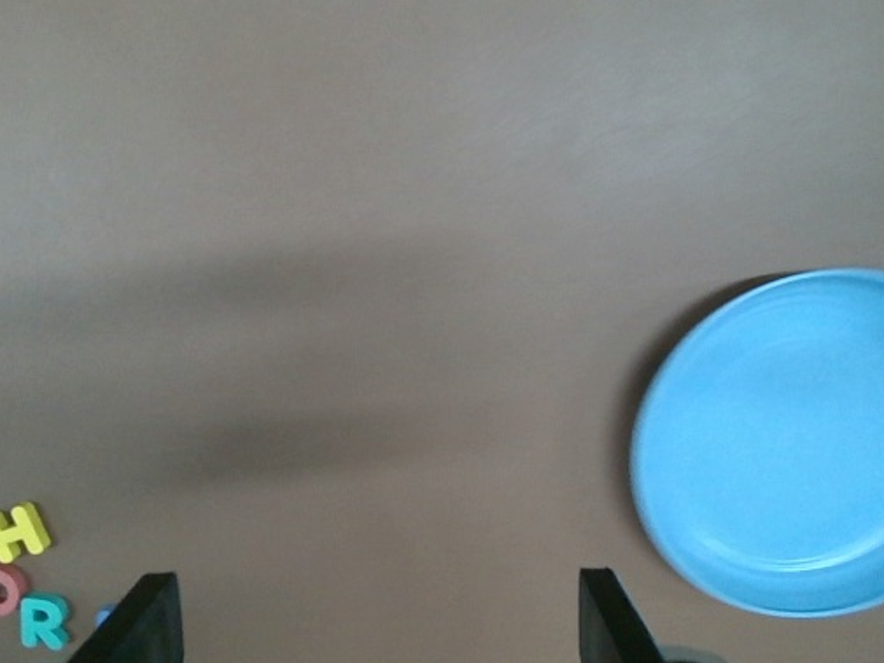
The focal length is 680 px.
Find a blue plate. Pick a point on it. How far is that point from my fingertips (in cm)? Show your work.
Where the fingertips would meet: pixel (380, 580), depth ≈ 16.4 cm
Blue plate: pixel (809, 436), depth ≈ 38.2 cm
Ahead = object depth − fingertip depth = 38.2 − 16.4 = 21.8 cm
Right of the fingertips ≈ 22.9 cm
Down from the fingertips ≈ -0.1 cm
Straight-line distance = √(ahead² + right² + down²) = √(21.8² + 22.9² + (-0.1)²) = 31.6 cm
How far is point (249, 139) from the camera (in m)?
0.36
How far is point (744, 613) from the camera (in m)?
0.41
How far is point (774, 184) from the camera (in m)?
0.36
